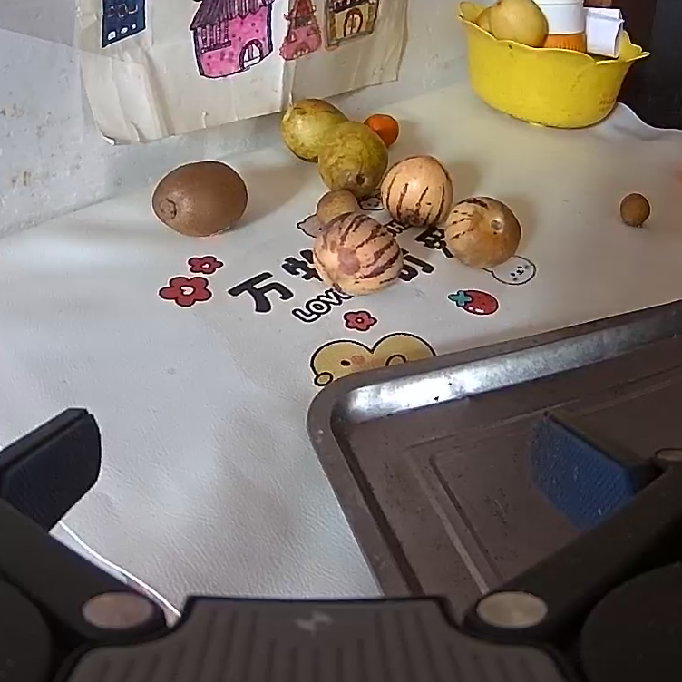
Pretend the robot grabs the metal tray near (x=422, y=448) and brings it to the yellow bowl near (x=552, y=88). Does the gripper carry it left or right in the frame? Answer: right
In terms of the image's left and right, which way does the brown kiwi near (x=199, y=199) go to reach the metal tray near (x=422, y=448)? Answer: right
Please state how far the yellow bowl near (x=552, y=88) has to travel left/right, up/down and forward/back, in directions relative to the camera, to get to the pale yellow fruit near (x=517, y=18). Round it. Answer: left by 4 cm / up by 6 cm / back by 3 cm
In which direction, left or right, would the white cloth near (x=209, y=497) need to slide to be horizontally centred in this wrist-camera image? Answer: right
